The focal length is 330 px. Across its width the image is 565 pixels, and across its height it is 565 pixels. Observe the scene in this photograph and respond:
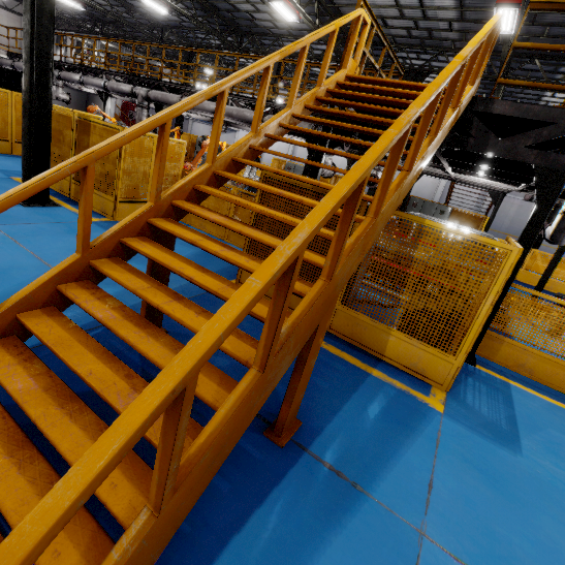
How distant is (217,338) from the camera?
148cm

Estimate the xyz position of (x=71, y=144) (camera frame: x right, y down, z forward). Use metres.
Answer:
(-5.60, -3.69, 8.39)

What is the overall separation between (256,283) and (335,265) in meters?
1.09

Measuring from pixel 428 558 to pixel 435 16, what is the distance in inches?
679

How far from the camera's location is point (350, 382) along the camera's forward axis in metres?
4.56

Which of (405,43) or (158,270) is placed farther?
(405,43)

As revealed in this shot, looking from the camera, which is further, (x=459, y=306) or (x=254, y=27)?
(x=254, y=27)

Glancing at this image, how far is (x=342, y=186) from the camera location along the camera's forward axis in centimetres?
215

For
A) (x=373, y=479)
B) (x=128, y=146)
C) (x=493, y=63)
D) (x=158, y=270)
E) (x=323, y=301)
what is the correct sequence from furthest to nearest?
(x=493, y=63)
(x=128, y=146)
(x=158, y=270)
(x=373, y=479)
(x=323, y=301)

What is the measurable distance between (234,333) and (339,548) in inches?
69.9

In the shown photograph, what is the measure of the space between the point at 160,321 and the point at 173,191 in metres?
1.73

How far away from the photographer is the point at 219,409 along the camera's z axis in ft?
6.67

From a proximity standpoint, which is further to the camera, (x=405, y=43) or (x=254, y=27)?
(x=254, y=27)

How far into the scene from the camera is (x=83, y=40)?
1554cm

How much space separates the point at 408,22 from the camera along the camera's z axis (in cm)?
1406

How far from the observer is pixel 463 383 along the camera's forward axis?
5.36 metres

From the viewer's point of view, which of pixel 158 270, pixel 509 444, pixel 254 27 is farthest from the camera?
pixel 254 27

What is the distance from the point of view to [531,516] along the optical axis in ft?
11.1

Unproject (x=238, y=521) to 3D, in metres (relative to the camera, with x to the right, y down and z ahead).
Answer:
(-0.34, 1.78, 2.55)

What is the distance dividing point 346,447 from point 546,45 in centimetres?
618

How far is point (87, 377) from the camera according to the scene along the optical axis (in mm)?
2330

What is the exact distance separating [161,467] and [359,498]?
6.98 feet

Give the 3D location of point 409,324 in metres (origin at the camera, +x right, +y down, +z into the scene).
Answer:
(2.02, 0.66, 5.41)
